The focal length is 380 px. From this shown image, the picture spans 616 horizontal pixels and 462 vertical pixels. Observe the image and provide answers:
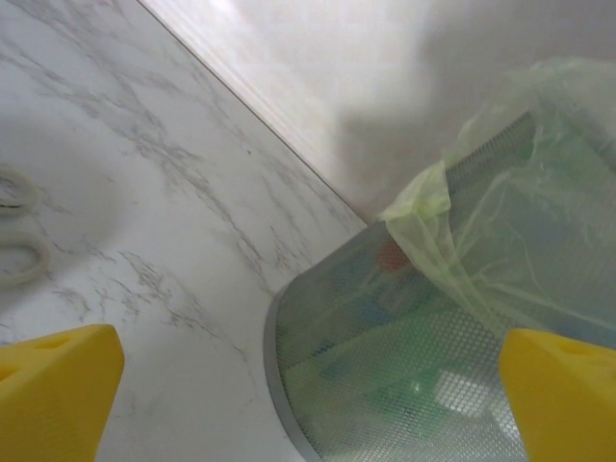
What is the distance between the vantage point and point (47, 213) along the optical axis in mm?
255

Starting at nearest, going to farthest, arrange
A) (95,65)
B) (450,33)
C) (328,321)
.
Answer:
(328,321) < (95,65) < (450,33)

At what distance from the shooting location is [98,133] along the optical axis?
32.2 centimetres

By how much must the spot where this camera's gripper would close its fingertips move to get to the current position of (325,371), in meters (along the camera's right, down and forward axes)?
(0.013, 0.076, 0.186)

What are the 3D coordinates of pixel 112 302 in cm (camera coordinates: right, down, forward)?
(-13.3, 5.0, 25.6)

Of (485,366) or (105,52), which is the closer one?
(485,366)

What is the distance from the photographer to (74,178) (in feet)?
0.931

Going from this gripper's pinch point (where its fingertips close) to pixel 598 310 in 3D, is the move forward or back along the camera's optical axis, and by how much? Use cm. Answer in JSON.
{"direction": "forward", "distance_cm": 6.6}

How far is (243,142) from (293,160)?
0.098 meters

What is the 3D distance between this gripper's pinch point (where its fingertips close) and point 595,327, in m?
0.144

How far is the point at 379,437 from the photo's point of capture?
261 mm

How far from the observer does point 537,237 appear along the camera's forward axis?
0.178 m

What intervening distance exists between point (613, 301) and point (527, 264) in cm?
3.5

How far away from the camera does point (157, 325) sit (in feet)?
0.892

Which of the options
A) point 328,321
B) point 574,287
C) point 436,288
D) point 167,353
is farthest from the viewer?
point 328,321

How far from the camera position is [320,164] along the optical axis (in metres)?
0.599

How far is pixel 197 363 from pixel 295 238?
0.712 ft

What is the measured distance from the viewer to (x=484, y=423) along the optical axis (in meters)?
0.218

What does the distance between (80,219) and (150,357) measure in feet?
0.364

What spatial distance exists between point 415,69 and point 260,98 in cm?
21.7

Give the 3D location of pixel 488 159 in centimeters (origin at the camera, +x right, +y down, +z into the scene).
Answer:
(11.7, -4.5, 24.1)

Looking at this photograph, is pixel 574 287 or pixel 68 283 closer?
pixel 574 287

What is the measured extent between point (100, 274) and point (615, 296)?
292 mm

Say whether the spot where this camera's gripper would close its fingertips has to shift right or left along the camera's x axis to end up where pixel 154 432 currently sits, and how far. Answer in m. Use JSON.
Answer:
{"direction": "left", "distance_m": 0.096}

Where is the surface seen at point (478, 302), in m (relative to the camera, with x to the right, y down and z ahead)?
(0.094, 0.040, 0.205)

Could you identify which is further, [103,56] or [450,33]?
[450,33]

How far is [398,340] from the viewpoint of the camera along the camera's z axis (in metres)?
0.245
